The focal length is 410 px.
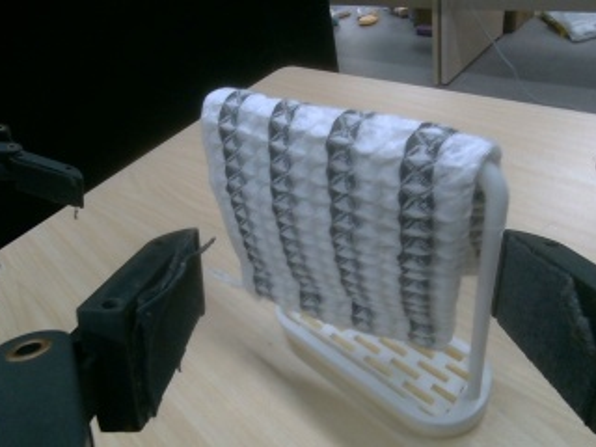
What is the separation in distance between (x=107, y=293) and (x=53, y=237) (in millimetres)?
510

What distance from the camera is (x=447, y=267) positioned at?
159 mm

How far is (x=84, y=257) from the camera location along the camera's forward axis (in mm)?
459

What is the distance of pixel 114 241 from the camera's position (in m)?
0.469

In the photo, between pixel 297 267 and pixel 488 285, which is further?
pixel 297 267

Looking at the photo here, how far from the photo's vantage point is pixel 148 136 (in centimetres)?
120.1

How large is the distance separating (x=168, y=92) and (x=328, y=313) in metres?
1.145

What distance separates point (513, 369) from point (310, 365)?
0.456 feet

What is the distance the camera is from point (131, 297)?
0.067 meters

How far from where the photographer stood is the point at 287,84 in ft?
2.165

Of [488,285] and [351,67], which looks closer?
[488,285]

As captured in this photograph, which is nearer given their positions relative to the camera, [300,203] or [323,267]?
[300,203]

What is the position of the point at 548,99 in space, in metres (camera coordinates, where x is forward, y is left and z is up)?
(1.505, -0.956, 0.473)

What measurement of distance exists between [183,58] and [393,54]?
1242 mm

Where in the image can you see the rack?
[492,280]

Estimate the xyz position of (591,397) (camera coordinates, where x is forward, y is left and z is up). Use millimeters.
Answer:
(69, -51, -31)

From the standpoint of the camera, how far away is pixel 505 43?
6.225 ft

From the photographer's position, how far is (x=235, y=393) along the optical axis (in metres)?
0.299

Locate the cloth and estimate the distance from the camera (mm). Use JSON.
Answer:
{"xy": [345, 203], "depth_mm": 170}
